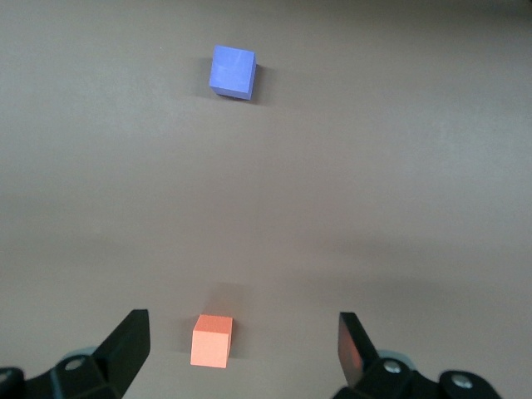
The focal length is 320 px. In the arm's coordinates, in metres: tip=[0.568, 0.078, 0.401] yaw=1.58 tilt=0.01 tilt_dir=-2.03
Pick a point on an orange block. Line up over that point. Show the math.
Orange block: pixel (211, 334)
Where the gripper would land: (262, 209)
Offset right in the image ≈ -0.086 m
Offset up in the image ≈ -0.204 m
Image right, in the arm's axes = (cos(yaw), sin(yaw)) = (cos(1.58), sin(1.58)) = (-0.009, 1.000)
Image up, in the arm's axes = (-sin(yaw), cos(yaw)) = (-1.000, -0.009)
Move = offset right × image right + offset up × image up = -0.086 × (-0.009, 1.000) + (-0.204) × (-1.000, -0.009) = (0.205, -0.084) m
Target = tip + move = (0.568, 0.078) + (0.205, -0.084) = (0.773, -0.006) m
Length of the move = √(0.205² + (-0.084)²) = 0.222 m
Lined up to begin with (within 0.02 m)? 0.222 ≥ 0.02, so no
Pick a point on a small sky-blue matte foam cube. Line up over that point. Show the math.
Small sky-blue matte foam cube: pixel (233, 64)
Where the gripper would land: (262, 209)
Offset right in the image ≈ -0.037 m
Offset up in the image ≈ 0.225 m
Image right, in the arm's axes = (cos(yaw), sin(yaw)) = (cos(1.58), sin(1.58)) = (-0.009, 1.000)
Image up, in the arm's axes = (-sin(yaw), cos(yaw)) = (-1.000, -0.009)
Move = offset right × image right + offset up × image up = -0.037 × (-0.009, 1.000) + 0.225 × (-1.000, -0.009) = (-0.225, -0.039) m
Target = tip + move = (0.568, 0.078) + (-0.225, -0.039) = (0.343, 0.039) m
Length of the move = √((-0.225)² + (-0.039)²) = 0.228 m
Lined up to begin with (within 0.02 m)? 0.228 ≥ 0.02, so no
